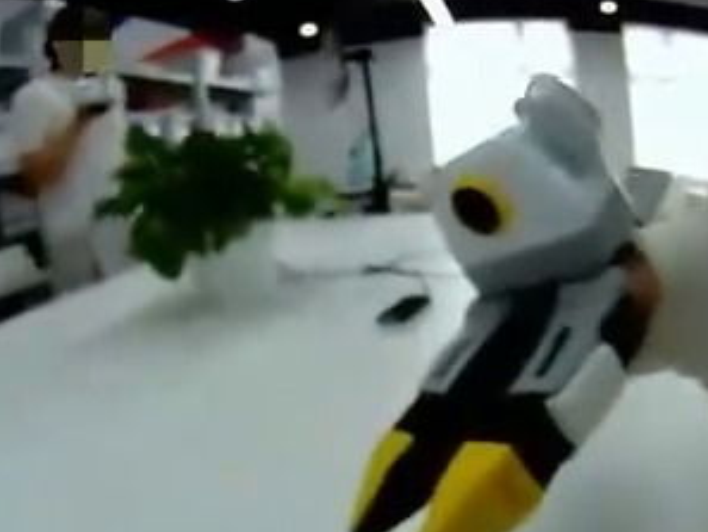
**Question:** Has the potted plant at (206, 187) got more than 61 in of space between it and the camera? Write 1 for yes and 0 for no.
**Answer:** 0

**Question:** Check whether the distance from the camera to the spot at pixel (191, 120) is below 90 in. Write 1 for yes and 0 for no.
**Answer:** 0

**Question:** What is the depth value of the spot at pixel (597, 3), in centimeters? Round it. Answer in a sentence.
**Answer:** From the viewpoint of this photo, the spot at pixel (597, 3) is 430 cm away.

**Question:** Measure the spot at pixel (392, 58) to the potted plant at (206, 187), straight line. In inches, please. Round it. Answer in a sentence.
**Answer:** The estimated distance from the potted plant at (206, 187) to the spot at pixel (392, 58) is 193 in.

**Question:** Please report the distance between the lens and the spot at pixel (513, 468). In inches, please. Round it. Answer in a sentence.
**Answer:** The camera is separated from the spot at pixel (513, 468) by 5 in.

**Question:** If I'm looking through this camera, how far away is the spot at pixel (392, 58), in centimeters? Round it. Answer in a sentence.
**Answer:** Looking through the camera, the spot at pixel (392, 58) is about 509 cm away.

